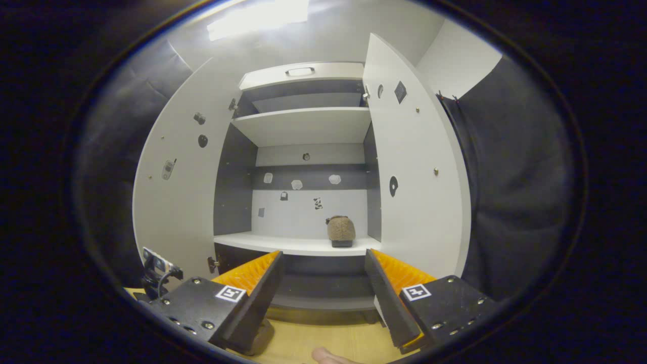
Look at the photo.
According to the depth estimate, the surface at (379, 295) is 9 cm from the camera.
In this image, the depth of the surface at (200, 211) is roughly 33 cm.
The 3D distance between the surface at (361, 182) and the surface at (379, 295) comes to 59 cm.
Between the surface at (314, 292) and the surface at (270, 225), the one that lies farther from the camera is the surface at (270, 225).
